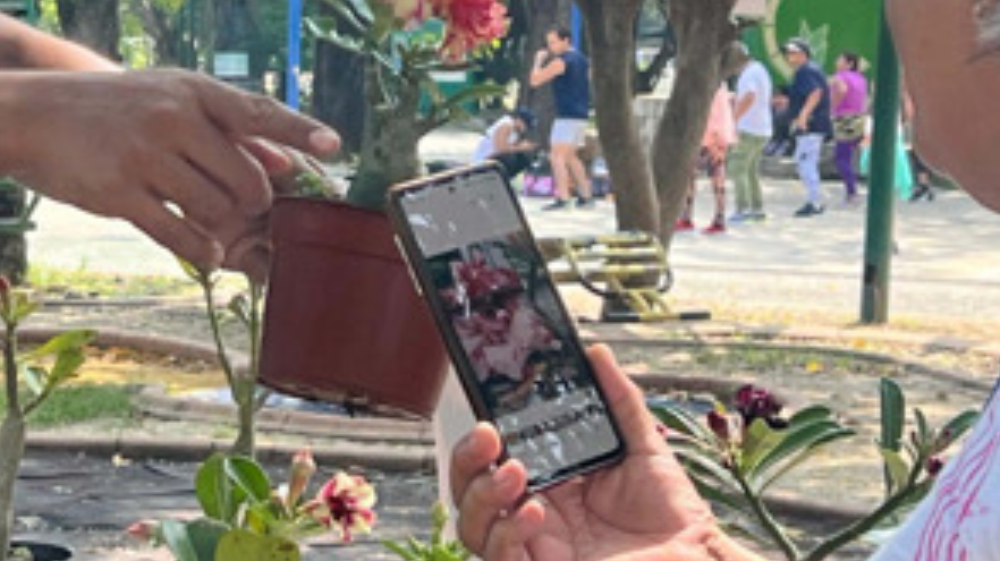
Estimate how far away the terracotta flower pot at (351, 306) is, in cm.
230.9
